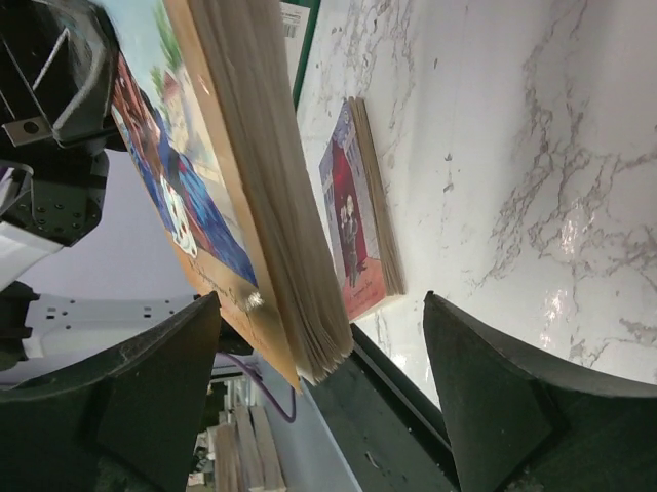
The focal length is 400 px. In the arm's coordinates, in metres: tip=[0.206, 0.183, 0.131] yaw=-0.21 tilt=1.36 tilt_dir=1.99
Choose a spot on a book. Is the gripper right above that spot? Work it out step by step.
Book: pixel (363, 246)
Spot straight below the gripper: (321, 302)
Gap right in the picture: about -0.193 m (measured parallel to the ground, though from here the point appears right of the landing spot)
Gap up in the picture: about 0.032 m
Picture right, in the arm's axes = (cos(yaw), sin(yaw)) = (cos(-0.21), sin(-0.21)) = (0.978, -0.208)
Picture up, in the arm's axes = (-sin(yaw), cos(yaw)) = (0.208, 0.978)
Move = gap right * picture right + gap up * picture up = -0.193 * (0.978, -0.208) + 0.032 * (0.208, 0.978) = (-0.182, 0.071) m
Target = tip + move = (0.206, 0.183) + (-0.182, 0.071) = (0.024, 0.254) m
Length of the move = sqrt((-0.182)^2 + 0.071^2) = 0.195 m
Lined up (within 0.02 m)? 0.195 >= 0.02, so no
